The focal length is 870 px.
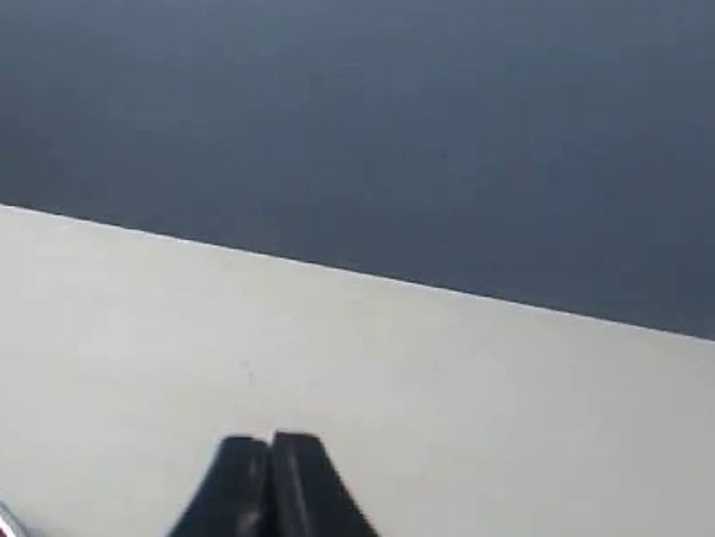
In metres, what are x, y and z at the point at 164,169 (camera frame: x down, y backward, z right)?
(-0.117, -1.016, -0.227)

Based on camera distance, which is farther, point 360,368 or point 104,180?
point 104,180

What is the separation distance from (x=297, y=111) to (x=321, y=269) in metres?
0.292

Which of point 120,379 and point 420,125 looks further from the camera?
point 420,125

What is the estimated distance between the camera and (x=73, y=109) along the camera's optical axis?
0.998 meters

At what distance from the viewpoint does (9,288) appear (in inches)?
24.37

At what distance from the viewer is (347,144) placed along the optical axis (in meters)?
0.935

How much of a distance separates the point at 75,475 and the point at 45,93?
2.058ft

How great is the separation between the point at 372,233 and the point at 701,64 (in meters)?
0.368

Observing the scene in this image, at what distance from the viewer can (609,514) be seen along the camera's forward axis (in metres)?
0.534

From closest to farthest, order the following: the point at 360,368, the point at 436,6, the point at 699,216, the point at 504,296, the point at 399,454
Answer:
1. the point at 399,454
2. the point at 360,368
3. the point at 436,6
4. the point at 699,216
5. the point at 504,296

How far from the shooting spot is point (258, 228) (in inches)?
40.70

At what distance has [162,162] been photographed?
100.9 cm

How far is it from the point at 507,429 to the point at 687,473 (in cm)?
10.9

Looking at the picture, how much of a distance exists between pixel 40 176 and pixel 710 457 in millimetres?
822

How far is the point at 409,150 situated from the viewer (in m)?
0.923

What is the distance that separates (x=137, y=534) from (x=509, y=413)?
10.00 inches

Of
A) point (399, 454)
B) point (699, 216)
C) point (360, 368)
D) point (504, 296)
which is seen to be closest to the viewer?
point (399, 454)

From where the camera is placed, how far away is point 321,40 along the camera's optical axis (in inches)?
34.35

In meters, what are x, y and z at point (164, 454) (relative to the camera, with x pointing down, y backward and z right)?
(0.112, -0.519, -0.116)

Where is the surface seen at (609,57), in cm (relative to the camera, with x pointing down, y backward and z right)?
(-19.2, -82.4, 22.7)

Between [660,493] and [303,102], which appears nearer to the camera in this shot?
[660,493]

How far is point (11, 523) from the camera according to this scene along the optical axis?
425 millimetres
